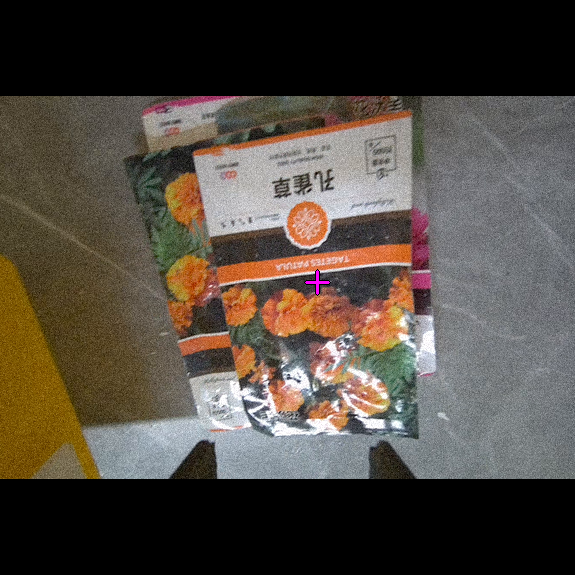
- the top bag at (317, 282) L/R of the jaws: right
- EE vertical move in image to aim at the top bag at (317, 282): up
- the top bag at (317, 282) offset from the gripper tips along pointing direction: 9.4 cm
